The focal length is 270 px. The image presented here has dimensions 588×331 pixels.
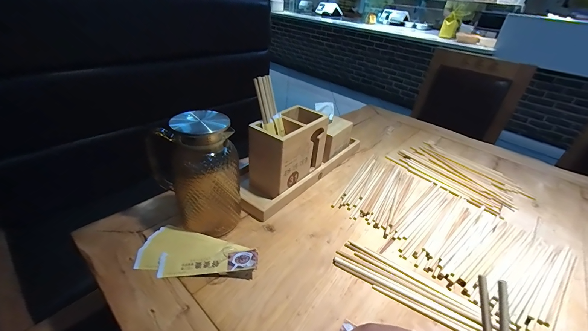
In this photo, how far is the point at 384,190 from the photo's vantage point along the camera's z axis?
0.641m

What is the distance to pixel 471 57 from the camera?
1.332 m

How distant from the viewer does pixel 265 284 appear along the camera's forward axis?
0.421 metres

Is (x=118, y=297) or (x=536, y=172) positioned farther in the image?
(x=536, y=172)

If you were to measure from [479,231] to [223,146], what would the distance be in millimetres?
533

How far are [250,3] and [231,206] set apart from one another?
999mm

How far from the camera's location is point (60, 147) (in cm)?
80.0

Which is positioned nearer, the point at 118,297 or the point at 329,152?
the point at 118,297

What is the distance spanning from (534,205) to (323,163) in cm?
52.7

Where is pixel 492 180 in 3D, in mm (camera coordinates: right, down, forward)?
(544, 40, 740)

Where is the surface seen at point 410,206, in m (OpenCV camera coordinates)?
(0.261, 0.093, 0.605)

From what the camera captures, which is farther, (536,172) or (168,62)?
(168,62)

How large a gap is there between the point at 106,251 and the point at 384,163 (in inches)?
25.80

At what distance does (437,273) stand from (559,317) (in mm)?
180

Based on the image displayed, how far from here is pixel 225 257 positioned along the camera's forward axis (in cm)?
42.6

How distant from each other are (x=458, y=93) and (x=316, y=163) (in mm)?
1150

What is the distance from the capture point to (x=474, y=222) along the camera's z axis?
0.574 metres

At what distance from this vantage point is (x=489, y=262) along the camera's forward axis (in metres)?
0.481

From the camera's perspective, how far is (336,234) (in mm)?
524

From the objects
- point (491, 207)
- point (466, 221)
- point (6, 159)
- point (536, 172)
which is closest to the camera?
point (466, 221)

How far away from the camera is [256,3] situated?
117.8 cm

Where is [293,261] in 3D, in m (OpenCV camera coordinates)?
(-0.001, 0.164, 0.462)

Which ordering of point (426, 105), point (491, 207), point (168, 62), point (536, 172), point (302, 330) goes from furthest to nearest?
1. point (426, 105)
2. point (168, 62)
3. point (536, 172)
4. point (491, 207)
5. point (302, 330)
